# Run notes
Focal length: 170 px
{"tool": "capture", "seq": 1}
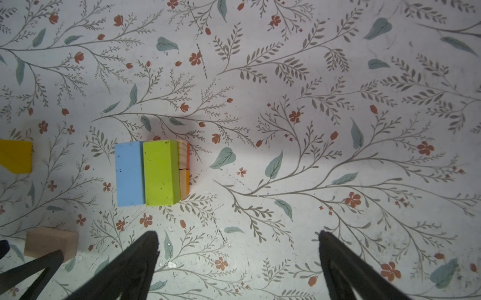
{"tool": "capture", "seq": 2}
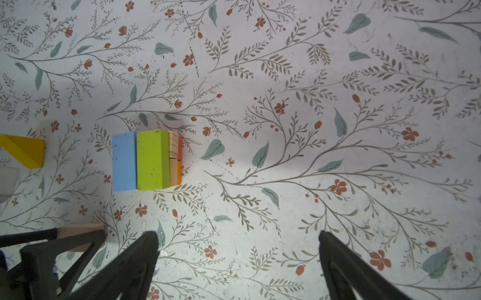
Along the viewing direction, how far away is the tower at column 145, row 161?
approx. 18.0 cm
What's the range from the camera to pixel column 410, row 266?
approx. 16.5 cm
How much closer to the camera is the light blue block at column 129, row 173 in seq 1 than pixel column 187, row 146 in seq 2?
5.2 cm
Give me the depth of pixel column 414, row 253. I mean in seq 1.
approx. 17.3 cm
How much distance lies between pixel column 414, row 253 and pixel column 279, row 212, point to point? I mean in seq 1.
approx. 14.1 cm
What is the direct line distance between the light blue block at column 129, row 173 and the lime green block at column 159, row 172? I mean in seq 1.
approx. 3.2 cm
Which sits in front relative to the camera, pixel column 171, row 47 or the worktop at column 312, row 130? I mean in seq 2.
the worktop at column 312, row 130
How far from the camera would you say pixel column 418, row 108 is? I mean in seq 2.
approx. 18.0 cm
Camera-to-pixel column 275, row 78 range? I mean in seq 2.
approx. 21.1 cm
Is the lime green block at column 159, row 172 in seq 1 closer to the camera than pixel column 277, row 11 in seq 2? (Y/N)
Y
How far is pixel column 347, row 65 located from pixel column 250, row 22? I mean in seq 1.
approx. 12.6 cm
